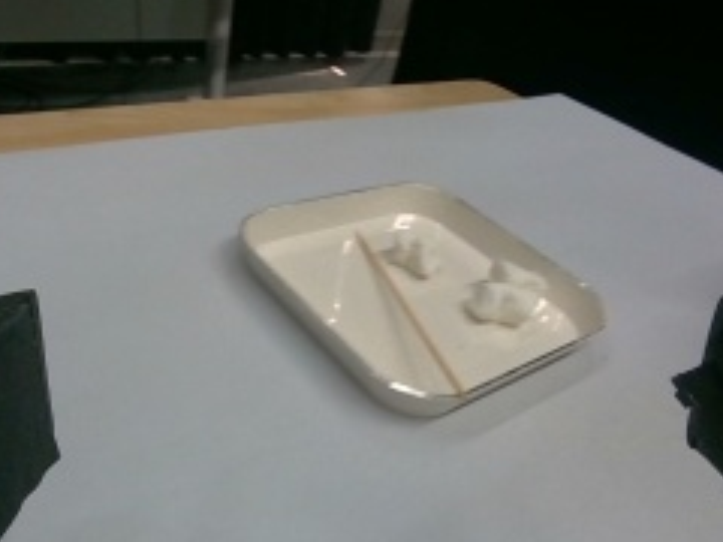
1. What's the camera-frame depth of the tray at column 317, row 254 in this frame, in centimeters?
Close to 35.3 cm.
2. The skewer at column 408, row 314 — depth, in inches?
Roughly 12.9 in.
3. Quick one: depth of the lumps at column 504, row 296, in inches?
Close to 13.3 in.
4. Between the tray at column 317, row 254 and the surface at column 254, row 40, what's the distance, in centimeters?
Looks like 213.3 cm.
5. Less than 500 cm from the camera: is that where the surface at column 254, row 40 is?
Yes
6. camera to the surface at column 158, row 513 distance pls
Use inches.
Somewhere near 8.2 in.
